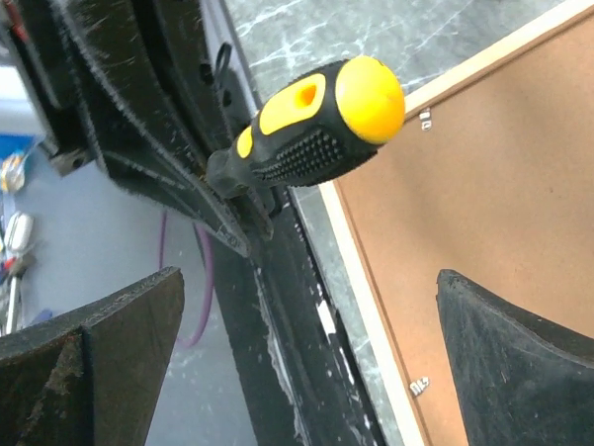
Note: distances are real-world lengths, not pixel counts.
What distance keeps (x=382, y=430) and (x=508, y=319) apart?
0.953 feet

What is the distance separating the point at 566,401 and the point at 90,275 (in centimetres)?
62.8

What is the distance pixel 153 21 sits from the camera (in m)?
0.162

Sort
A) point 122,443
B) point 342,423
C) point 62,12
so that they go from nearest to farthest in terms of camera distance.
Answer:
point 122,443 → point 62,12 → point 342,423

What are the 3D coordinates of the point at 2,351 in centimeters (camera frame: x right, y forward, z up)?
(-5.2, 7.9, -2.3)

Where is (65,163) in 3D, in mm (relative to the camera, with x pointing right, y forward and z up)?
(-105, 201, 27)

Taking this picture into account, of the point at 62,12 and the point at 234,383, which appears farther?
the point at 234,383

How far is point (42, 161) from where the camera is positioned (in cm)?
73.3

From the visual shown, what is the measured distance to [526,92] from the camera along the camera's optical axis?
324 millimetres

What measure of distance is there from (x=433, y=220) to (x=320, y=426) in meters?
0.203

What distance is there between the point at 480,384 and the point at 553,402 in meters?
0.035

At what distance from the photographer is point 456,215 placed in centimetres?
33.8

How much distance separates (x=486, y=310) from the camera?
0.100 metres

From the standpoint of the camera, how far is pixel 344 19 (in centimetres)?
43.7

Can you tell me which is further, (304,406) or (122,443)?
(304,406)

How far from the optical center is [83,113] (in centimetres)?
18.3

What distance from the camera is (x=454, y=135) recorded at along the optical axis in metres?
0.350

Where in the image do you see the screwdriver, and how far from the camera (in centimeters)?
(313, 136), 10.6 centimeters
